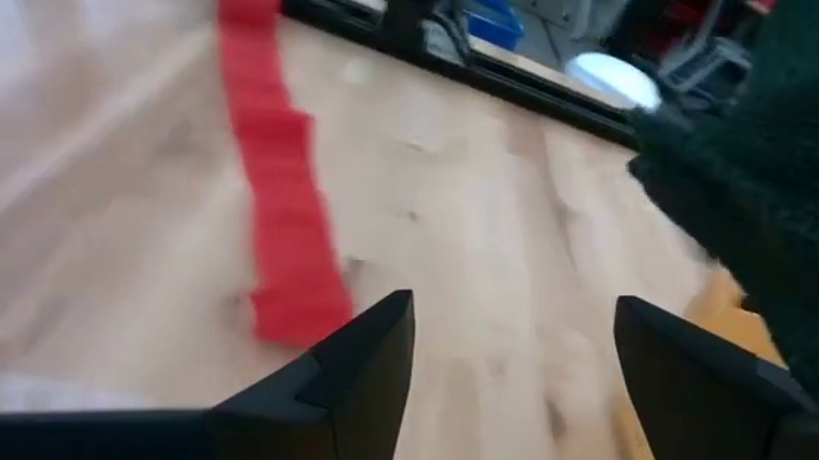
Q: Compute the distance between the fingertips and the dark green textured fabric roll seen at column 799, row 184.
A: roughly 62 millimetres
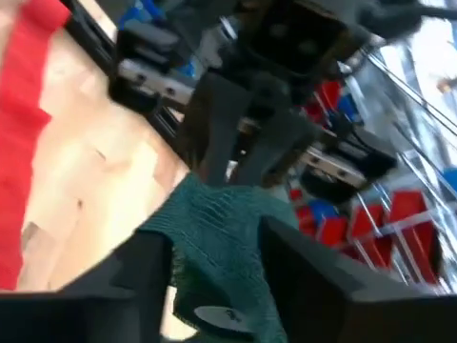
Q: Compute the distance between the fingertips and the dark green textured fabric roll seen at column 207, row 217.
A: roughly 13 millimetres
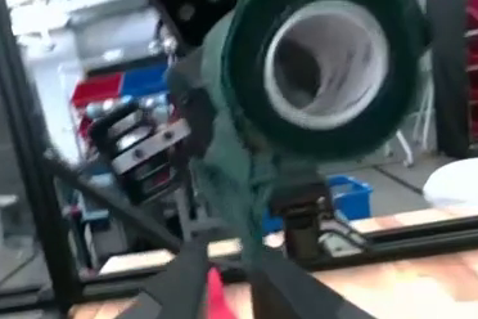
Q: Compute the distance between the fingertips and the green roll seen at column 314, row 49.
A: roughly 59 millimetres
